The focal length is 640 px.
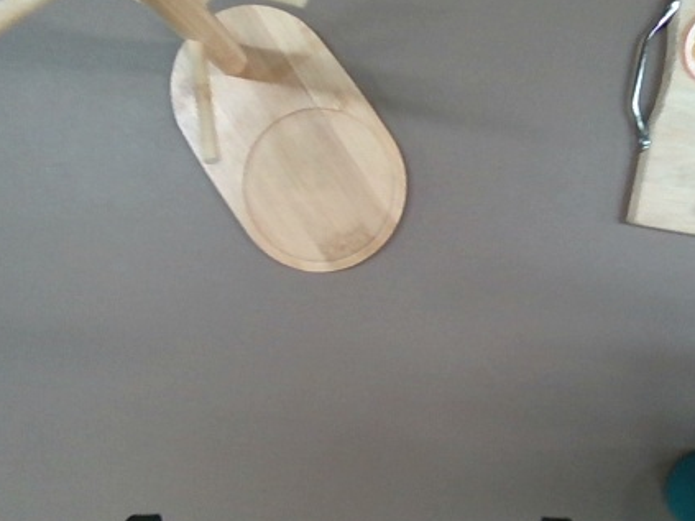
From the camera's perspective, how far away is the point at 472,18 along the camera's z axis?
0.510m

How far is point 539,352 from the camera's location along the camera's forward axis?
0.531 metres

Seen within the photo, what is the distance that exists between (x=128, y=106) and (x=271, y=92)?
0.115 metres

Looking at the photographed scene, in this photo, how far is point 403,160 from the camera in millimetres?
521

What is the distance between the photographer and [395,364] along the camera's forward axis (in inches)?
21.08

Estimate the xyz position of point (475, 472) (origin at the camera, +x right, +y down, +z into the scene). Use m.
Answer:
(0.113, 0.187, 0.542)

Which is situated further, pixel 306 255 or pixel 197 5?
pixel 306 255

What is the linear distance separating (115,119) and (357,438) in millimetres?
327

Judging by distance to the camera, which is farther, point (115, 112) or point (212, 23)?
point (115, 112)

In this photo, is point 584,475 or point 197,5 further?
point 584,475

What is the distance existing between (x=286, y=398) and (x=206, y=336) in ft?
0.280

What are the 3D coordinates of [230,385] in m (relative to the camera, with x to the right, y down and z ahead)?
(-0.098, 0.106, 0.542)

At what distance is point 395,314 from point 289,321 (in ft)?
0.289

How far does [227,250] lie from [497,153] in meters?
0.233

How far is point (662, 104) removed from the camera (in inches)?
19.47

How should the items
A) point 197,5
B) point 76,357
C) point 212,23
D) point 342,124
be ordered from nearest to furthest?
1. point 197,5
2. point 212,23
3. point 342,124
4. point 76,357

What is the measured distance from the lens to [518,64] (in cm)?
51.1

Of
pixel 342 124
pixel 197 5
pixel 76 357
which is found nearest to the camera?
pixel 197 5

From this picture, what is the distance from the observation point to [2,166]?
1.747 feet

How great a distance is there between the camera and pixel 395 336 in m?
0.533

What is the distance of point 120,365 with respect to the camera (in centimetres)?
54.3

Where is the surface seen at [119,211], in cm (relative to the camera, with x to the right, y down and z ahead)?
(-18.4, -3.9, 53.2)
